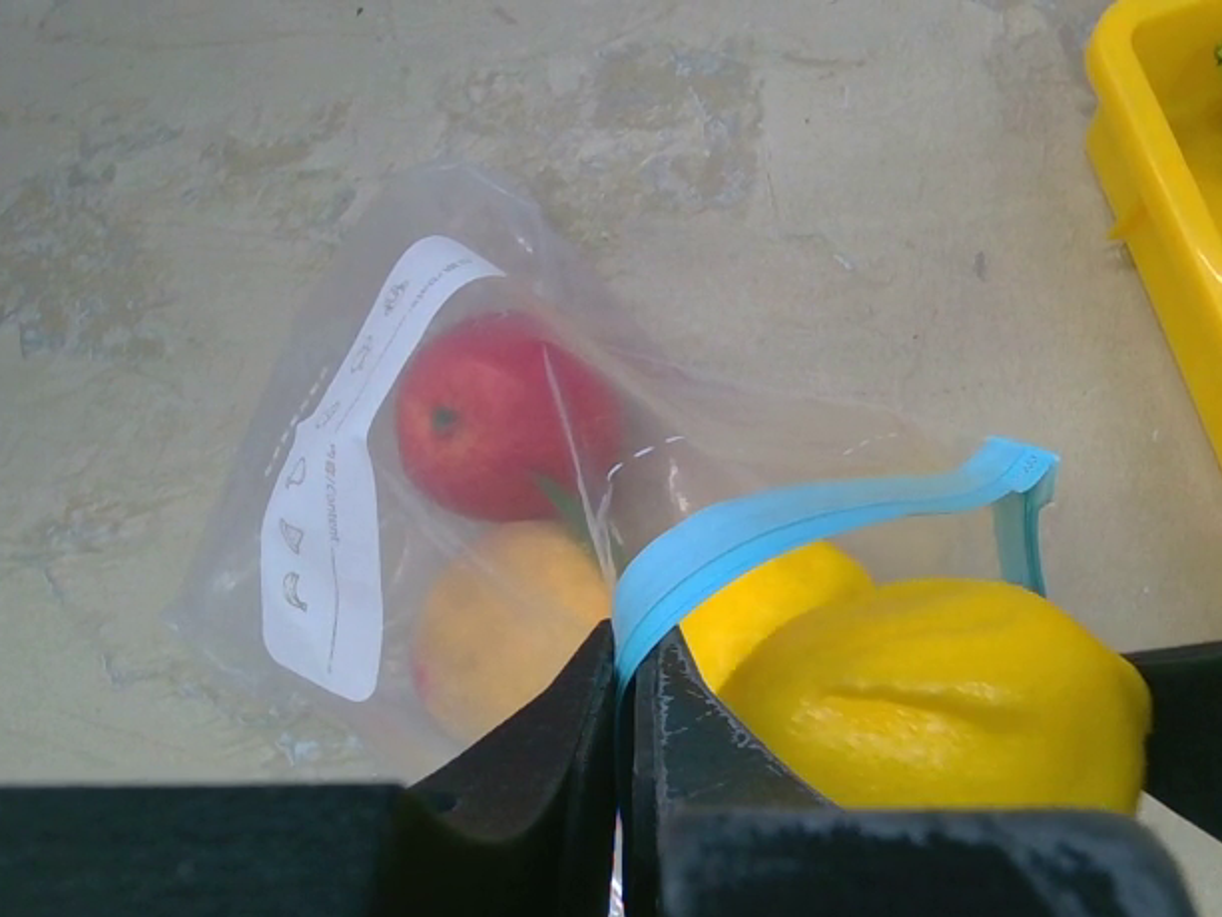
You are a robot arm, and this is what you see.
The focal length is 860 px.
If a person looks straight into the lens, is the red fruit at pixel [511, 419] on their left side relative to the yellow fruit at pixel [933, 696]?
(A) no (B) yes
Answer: (A)
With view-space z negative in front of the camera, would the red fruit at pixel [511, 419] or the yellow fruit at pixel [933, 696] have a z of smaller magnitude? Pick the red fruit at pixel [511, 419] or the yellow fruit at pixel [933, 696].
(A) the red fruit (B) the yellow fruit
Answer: (B)
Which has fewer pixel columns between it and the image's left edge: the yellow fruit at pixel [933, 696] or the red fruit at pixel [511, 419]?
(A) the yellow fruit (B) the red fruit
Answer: (B)
